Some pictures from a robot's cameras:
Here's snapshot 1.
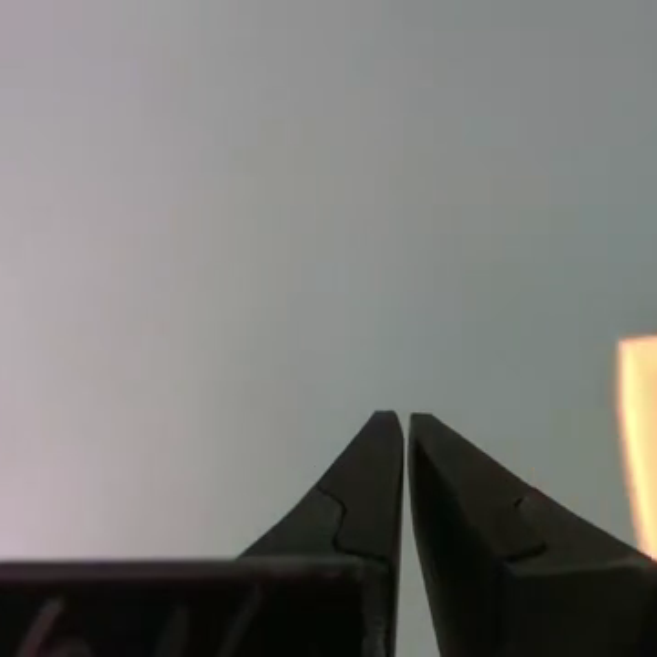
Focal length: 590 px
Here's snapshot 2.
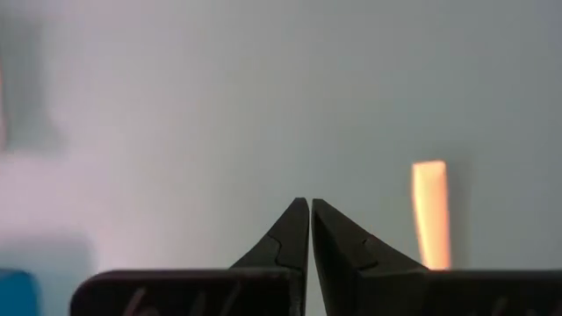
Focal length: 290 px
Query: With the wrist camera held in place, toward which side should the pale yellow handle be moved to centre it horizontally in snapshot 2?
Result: left
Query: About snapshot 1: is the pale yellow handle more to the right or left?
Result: right
